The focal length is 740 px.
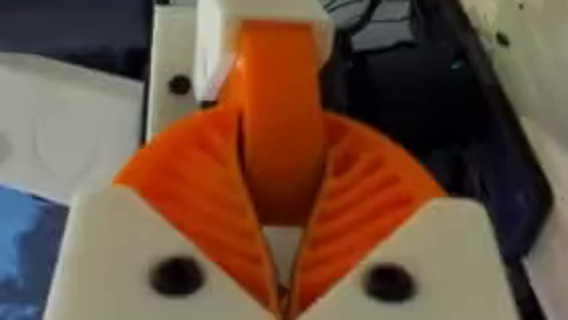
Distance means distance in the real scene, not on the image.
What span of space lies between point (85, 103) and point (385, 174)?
6.96 inches

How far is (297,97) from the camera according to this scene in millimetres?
176

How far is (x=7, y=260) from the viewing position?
264.2cm

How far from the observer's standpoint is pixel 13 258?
2.648m

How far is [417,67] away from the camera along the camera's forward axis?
442 millimetres

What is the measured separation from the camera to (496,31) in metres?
0.414

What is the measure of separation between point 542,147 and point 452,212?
24.0 centimetres

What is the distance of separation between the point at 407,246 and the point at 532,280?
29.6cm

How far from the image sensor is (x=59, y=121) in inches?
12.28

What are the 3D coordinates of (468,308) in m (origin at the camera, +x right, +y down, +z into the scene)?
(0.033, 0.027, 0.137)

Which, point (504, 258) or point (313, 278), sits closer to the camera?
point (313, 278)

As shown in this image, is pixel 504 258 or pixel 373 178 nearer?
pixel 373 178

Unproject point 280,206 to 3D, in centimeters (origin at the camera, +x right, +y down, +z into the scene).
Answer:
(-0.1, 1.1, 17.5)

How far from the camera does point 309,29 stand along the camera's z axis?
0.183 m

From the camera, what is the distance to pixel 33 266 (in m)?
2.643

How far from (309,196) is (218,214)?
0.023 metres

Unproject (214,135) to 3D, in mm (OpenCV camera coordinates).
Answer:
(-17, -6, 176)

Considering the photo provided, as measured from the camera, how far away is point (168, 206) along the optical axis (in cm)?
16.1

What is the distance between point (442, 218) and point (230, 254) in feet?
0.150

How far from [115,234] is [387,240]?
0.056 m
